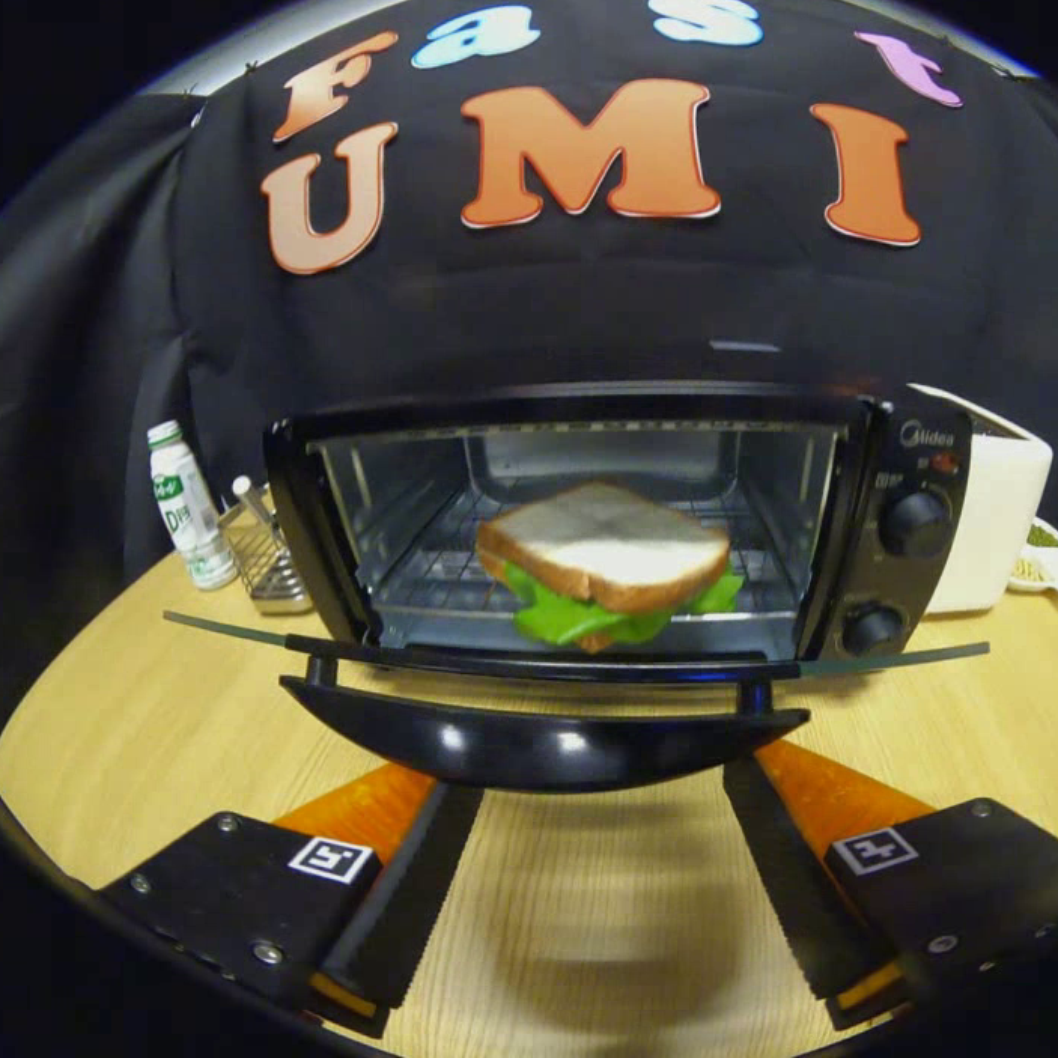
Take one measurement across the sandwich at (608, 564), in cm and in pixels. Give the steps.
True size ~ 9.6 cm
Opposite edges: (518, 595), (715, 528)
Apparent size = sqrt((715 - 518)**2 + (595 - 528)**2) = 208 px
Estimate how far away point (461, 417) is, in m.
0.185
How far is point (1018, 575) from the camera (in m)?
0.300
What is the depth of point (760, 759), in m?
0.120
